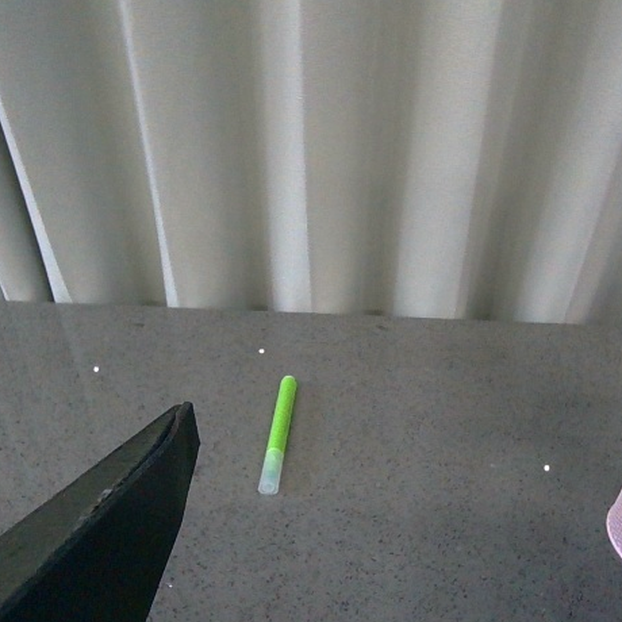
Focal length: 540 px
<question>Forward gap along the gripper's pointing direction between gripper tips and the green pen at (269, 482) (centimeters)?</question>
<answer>approximately 23.0 centimeters</answer>
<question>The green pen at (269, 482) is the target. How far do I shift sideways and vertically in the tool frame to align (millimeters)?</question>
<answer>81 millimeters to the left and 264 millimeters down</answer>
